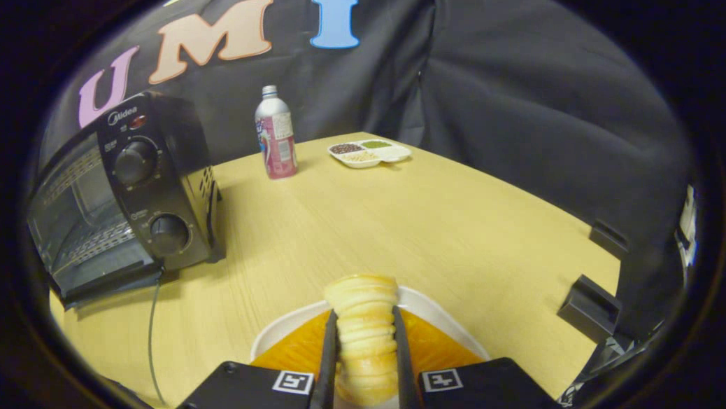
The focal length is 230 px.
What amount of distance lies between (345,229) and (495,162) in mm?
700

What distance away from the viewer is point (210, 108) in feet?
1.552

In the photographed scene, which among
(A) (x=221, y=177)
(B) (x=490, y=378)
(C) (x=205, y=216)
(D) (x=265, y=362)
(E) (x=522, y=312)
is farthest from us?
(A) (x=221, y=177)

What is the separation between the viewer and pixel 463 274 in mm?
196

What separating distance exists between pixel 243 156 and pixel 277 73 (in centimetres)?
30.0

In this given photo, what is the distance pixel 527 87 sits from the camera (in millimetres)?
490

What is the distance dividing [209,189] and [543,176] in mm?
867

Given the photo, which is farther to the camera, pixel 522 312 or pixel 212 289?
pixel 212 289

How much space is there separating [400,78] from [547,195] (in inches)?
27.90

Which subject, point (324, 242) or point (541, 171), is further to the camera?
point (541, 171)

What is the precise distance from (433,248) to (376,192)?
0.142 m

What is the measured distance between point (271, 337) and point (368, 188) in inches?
10.78

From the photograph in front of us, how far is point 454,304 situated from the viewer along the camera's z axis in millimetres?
165

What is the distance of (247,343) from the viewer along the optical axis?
12.6 cm

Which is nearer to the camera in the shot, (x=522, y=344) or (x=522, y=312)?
(x=522, y=344)

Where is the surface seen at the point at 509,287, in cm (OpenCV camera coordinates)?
(14.1, 8.8, 17.3)

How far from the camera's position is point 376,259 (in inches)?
8.56

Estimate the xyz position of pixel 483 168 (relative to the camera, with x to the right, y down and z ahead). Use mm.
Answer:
(443, -162, 758)

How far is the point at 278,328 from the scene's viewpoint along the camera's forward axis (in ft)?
0.430

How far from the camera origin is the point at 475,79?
619 millimetres

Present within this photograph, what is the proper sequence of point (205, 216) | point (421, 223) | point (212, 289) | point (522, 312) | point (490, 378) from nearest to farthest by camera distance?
point (490, 378) → point (522, 312) → point (212, 289) → point (205, 216) → point (421, 223)

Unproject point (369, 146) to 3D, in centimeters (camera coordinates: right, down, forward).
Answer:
(1.5, -15.5, 51.9)

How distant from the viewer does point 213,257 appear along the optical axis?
201 millimetres
